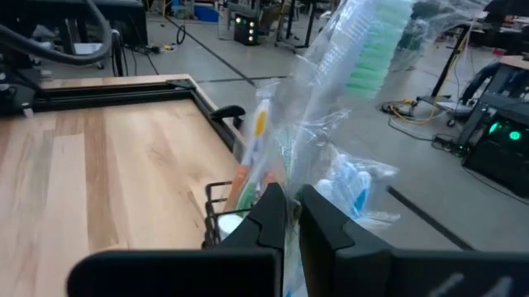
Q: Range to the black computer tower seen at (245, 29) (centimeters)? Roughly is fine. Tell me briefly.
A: Depth: 468 cm.
